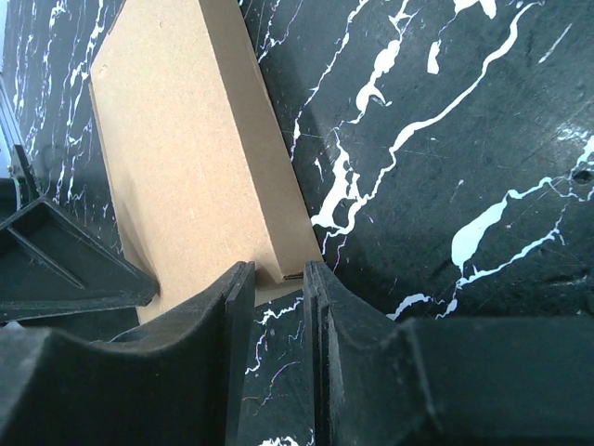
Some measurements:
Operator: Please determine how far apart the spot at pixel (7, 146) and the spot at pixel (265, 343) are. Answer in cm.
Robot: approximately 66.8 cm
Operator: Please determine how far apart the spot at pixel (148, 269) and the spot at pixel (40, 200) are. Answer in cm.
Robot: approximately 6.9 cm
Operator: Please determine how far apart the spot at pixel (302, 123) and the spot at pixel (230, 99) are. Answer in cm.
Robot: approximately 3.4 cm
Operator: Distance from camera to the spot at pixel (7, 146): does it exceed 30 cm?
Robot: yes
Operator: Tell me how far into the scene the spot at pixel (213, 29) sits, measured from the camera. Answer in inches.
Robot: approximately 6.9 in
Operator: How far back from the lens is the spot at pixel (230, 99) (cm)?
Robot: approximately 16.7 cm
